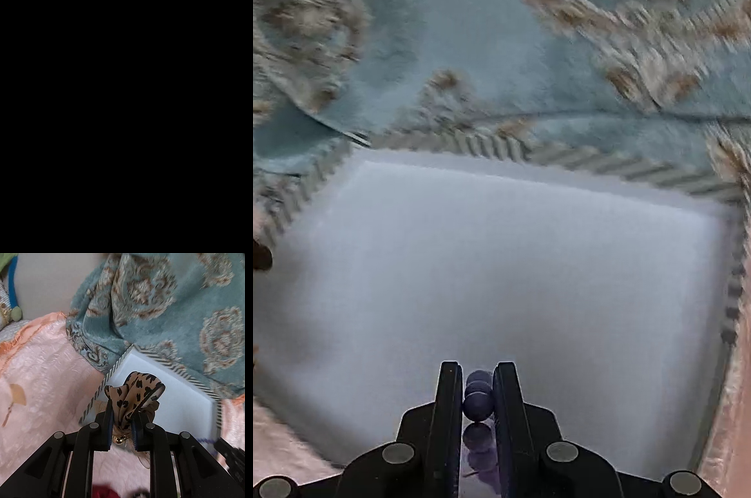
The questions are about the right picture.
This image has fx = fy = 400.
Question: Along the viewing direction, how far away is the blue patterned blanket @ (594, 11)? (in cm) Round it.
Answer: About 25 centimetres.

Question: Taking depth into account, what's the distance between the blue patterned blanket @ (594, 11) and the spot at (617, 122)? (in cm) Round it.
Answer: About 9 centimetres.

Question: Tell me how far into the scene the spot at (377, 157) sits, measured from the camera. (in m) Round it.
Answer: About 0.35 metres.

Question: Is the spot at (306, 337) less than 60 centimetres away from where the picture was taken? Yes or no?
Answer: Yes.

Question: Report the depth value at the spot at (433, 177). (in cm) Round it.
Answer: About 32 centimetres.

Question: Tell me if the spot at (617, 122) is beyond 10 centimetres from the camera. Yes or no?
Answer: Yes.

